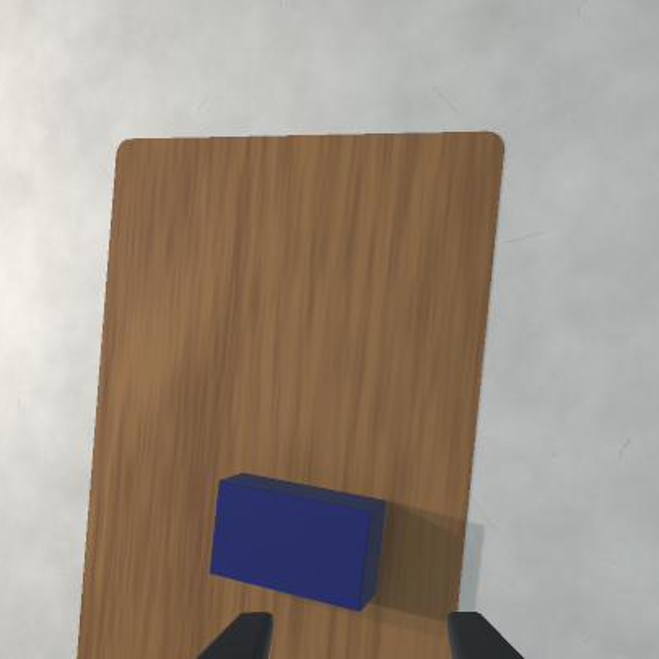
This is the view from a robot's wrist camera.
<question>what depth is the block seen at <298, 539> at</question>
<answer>0.354 metres</answer>
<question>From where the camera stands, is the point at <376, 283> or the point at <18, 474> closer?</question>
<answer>The point at <376, 283></answer>
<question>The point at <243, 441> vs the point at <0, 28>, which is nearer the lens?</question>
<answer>The point at <243, 441></answer>
